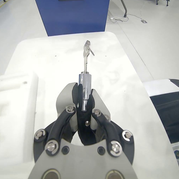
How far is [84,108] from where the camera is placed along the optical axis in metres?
0.10

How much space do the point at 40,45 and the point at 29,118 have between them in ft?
1.39

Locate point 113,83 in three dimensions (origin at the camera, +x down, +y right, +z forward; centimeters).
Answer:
(-2.7, 9.5, 34.7)

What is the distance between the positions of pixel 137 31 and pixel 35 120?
2296 millimetres

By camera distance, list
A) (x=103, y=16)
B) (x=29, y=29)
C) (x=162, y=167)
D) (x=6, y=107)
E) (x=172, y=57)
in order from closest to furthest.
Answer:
(x=162, y=167) < (x=6, y=107) < (x=103, y=16) < (x=172, y=57) < (x=29, y=29)

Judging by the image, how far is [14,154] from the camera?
0.18 metres

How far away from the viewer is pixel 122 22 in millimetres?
1935

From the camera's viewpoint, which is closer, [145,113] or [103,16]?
[145,113]

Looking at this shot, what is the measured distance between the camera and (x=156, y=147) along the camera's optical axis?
234mm

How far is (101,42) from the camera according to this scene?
0.49 m

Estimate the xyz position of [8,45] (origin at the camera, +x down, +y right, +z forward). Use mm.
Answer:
(-837, -1517, 1415)

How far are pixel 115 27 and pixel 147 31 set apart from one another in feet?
2.17

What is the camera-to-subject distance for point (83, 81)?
0.374ft

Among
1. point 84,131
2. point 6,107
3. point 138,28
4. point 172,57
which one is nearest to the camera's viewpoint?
point 84,131

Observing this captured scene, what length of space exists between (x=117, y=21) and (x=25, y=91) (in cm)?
244.4

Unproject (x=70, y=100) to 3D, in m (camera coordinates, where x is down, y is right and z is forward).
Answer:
(0.013, -0.022, 0.097)

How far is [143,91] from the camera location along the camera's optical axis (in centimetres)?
32.7

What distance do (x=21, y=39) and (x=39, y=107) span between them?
6.431ft

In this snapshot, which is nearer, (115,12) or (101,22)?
(101,22)

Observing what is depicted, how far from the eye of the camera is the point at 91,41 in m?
0.49

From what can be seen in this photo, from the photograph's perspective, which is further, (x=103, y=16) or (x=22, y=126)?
(x=103, y=16)

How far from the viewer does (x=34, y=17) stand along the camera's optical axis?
195.2cm

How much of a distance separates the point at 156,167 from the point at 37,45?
71.1cm
